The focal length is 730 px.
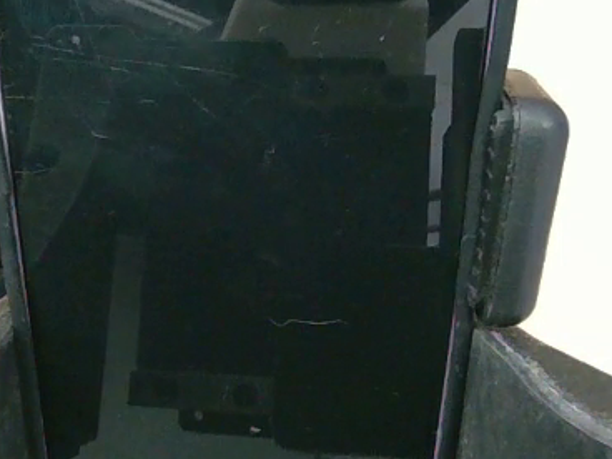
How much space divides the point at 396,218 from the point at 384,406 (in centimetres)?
3.3

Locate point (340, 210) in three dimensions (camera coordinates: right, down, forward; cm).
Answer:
(0.5, -0.3, 10.6)

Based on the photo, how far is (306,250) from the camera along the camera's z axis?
108 millimetres

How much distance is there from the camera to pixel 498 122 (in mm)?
102

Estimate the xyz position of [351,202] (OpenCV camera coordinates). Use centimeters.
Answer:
(0.6, -0.4, 10.6)

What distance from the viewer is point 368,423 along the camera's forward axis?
12.0 cm

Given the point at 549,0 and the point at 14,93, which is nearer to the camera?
the point at 14,93

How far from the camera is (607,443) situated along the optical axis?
0.075m

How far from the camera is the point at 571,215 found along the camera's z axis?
1.080ft

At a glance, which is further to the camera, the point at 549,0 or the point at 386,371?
the point at 549,0

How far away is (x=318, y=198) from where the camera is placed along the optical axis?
10.5cm

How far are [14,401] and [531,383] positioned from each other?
0.078 metres

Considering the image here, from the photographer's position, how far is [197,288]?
0.110 metres

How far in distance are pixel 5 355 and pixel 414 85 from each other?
0.073 m

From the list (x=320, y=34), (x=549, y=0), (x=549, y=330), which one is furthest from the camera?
(x=549, y=0)

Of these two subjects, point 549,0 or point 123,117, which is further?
point 549,0

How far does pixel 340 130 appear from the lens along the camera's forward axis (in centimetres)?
10.2

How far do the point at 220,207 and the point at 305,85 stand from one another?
21mm

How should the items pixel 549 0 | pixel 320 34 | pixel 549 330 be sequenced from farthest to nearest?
1. pixel 549 0
2. pixel 549 330
3. pixel 320 34

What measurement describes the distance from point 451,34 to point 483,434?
2.37 inches

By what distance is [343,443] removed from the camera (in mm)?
121

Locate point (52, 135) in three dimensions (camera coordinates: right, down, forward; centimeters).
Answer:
(-3.6, -1.3, 10.0)
